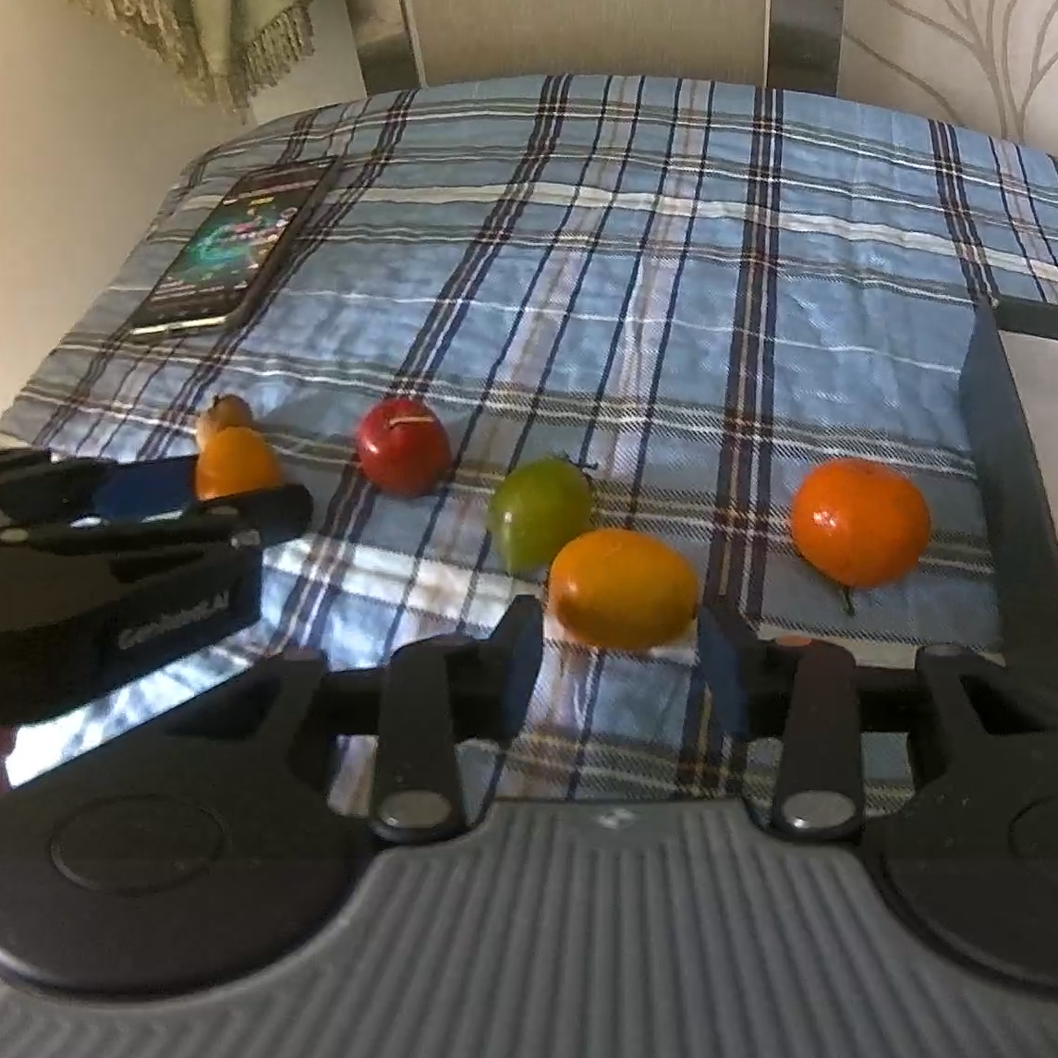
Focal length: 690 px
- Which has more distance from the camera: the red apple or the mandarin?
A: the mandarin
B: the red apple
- B
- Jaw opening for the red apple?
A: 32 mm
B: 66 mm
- A
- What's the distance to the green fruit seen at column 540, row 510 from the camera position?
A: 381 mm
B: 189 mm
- B
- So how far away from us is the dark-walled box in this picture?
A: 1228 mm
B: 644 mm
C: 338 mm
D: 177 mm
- D
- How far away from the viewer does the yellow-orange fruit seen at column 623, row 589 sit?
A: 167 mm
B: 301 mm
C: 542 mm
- A
